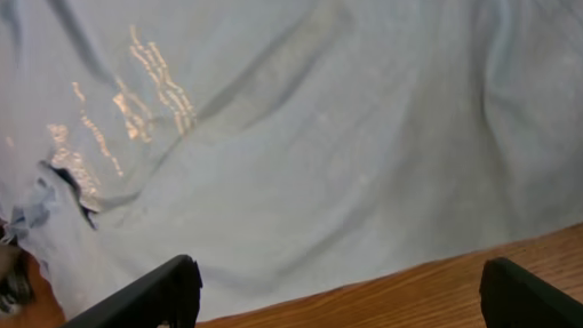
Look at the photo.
What is the full left/right, up/down, forward/back move of the jaws toward the fabric @ (332, 109), in centimeters?
Answer:
left: 0.5 centimeters, up: 0.3 centimeters and forward: 11.7 centimeters
